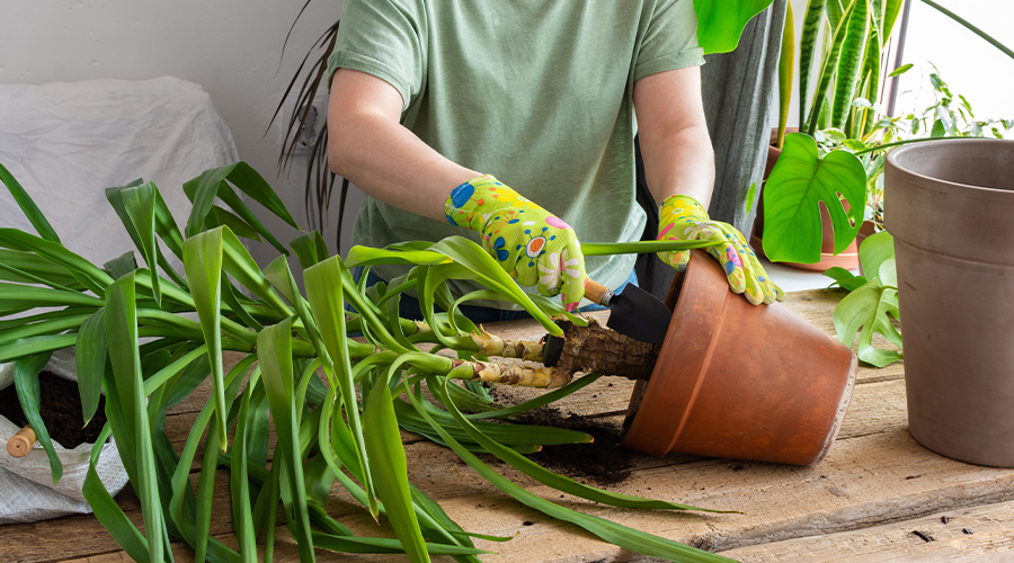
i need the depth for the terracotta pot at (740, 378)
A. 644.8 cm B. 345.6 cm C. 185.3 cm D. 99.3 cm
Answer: D
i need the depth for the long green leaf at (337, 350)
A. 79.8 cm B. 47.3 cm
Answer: A
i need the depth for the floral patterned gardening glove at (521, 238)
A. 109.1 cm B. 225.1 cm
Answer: A
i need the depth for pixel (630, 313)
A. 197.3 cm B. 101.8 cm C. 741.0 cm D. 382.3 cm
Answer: B
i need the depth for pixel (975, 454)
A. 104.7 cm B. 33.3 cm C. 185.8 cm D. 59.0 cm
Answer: A
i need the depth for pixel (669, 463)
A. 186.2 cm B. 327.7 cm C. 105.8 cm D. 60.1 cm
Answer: C
